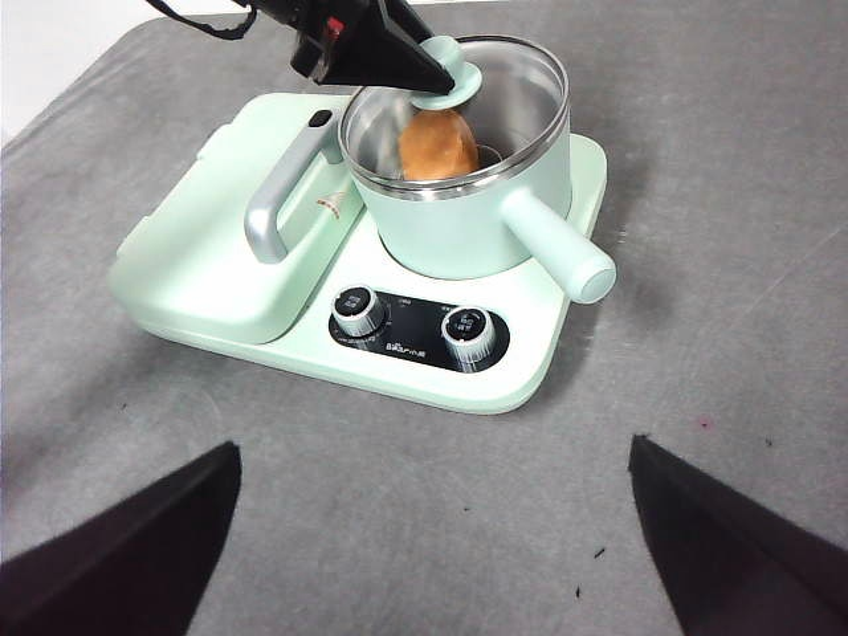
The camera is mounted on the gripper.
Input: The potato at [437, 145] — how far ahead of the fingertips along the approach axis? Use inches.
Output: 12.2 inches.
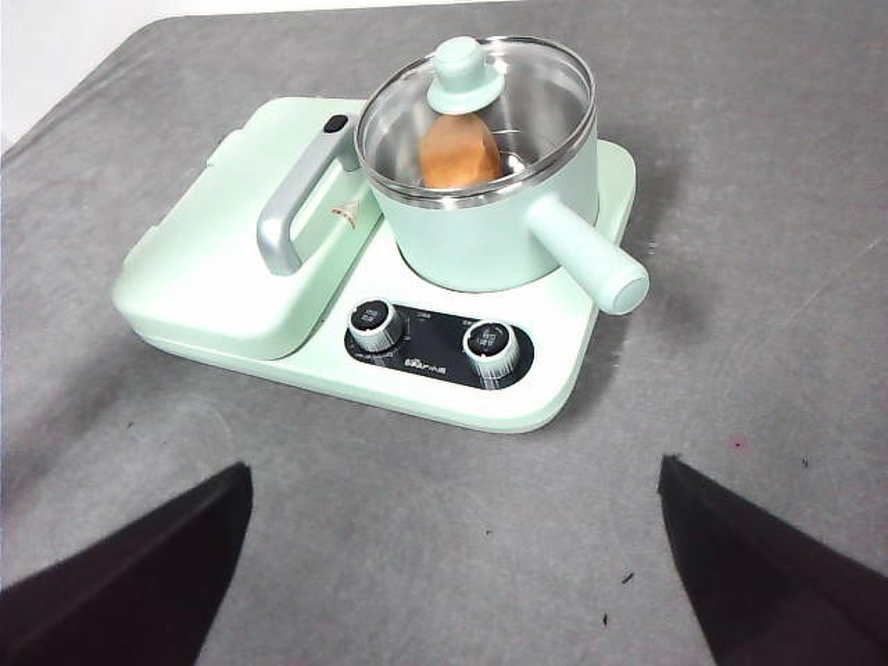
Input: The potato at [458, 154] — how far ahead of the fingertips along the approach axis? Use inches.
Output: 12.1 inches.
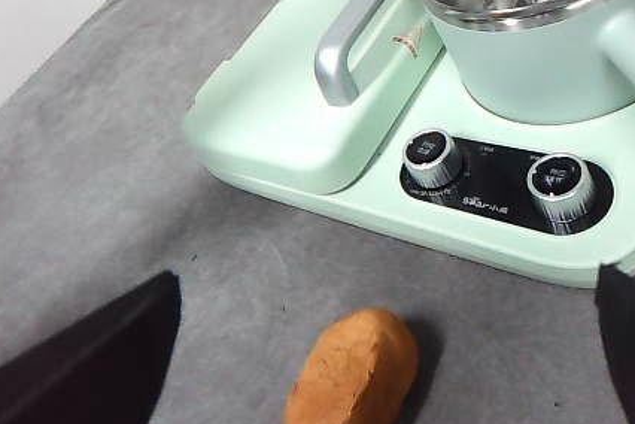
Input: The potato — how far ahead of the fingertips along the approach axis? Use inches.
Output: 7.1 inches.
